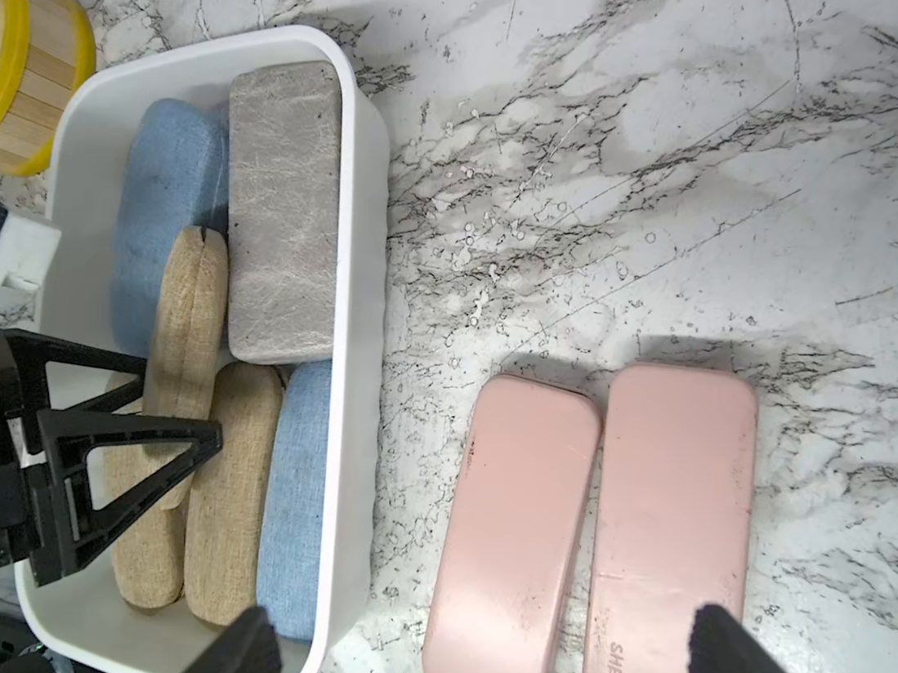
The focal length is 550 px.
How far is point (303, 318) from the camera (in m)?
0.30
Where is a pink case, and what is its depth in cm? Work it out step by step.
Location: (522, 486)
Endpoints: (445, 540), (571, 566)
Size in the image = sqrt((571 - 445)**2 + (566 - 540)**2) = 129 px
True size ~ 6.9 cm
Distance = focal length * true size / size in the image = 550 * 6.9 / 129 = 29.4 cm
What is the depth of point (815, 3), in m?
0.29
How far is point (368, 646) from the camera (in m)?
0.35
